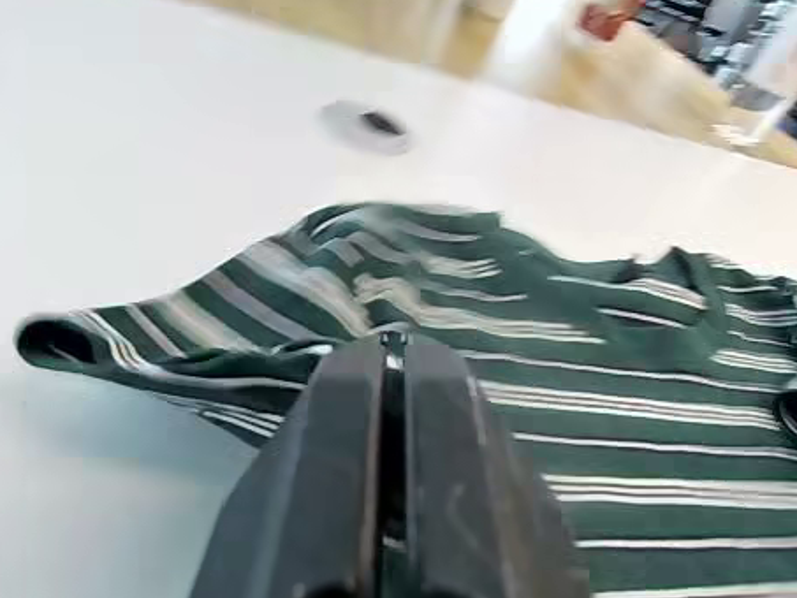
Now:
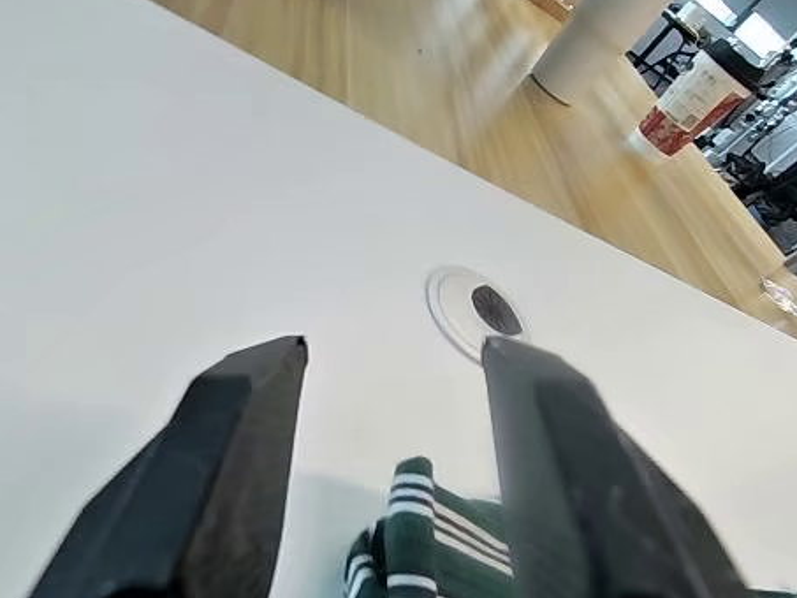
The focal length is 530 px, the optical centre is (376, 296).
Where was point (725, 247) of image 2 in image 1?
[671, 102]
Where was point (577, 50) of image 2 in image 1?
out of view
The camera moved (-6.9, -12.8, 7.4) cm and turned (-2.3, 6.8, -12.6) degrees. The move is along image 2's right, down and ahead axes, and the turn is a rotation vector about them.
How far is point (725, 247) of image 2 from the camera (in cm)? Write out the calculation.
Match in image 1: (671, 102)
Lens distortion: small
Without the rotation = (671, 102) rotated by (2.3, -6.8, 12.6) degrees = (632, 150)
Parallax in y = 150 − 247 = -97 px
Pixels from centre = 150 − 296 = -146 px
Depth = (focal length × move down − pixels from centre × move ahead) / parallax = (530 × (-12.8) − (-146) × 7.4) / (-97) = (-6784 − (-1080.4)) / (-97) = -5703.6 / (-97) = 58.8 cm
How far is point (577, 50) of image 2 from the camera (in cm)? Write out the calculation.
Match in image 1: out of view, so can't triangulate
Estimated depth ≈ 55.5 cm
